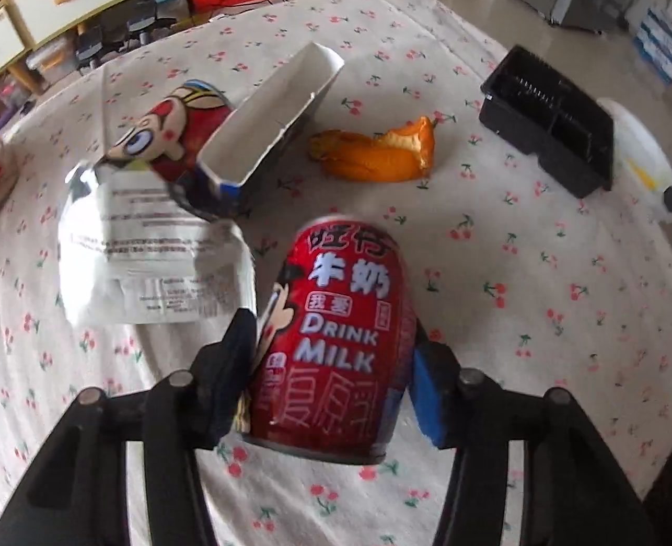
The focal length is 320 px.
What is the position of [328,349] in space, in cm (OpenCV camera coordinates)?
(-0.2, 2.1, 8.8)

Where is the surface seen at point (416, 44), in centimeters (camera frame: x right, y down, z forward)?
(7.5, -20.0, 22.7)

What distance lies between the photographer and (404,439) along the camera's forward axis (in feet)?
0.45

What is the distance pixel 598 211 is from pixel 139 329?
31.5 centimetres

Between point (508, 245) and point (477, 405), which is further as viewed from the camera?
point (508, 245)

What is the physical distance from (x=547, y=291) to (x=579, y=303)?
0.03 meters

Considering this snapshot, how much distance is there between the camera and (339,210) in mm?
172

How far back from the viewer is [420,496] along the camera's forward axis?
0.416 ft

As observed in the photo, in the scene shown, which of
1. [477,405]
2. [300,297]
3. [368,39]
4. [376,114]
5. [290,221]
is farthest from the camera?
[368,39]

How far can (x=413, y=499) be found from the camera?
126 millimetres

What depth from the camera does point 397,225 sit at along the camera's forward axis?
0.17m

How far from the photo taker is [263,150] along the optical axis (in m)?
0.12

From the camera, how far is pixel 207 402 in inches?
2.82

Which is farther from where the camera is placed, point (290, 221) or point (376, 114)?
point (376, 114)

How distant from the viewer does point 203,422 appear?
0.07 meters

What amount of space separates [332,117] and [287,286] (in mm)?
139

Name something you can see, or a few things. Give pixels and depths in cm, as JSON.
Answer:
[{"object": "cherry-print tablecloth", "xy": [519, 273], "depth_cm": 16.6}, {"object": "red milk can", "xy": [337, 340], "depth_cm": 8.9}, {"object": "black plastic tray", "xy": [551, 122], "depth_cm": 17.7}, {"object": "open blue carton", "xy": [268, 136], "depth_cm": 11.8}, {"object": "crumpled snack wrapper", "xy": [154, 242], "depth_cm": 11.0}, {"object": "orange peel", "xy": [379, 152], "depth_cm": 16.7}]

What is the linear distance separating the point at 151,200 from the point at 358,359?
0.312 feet
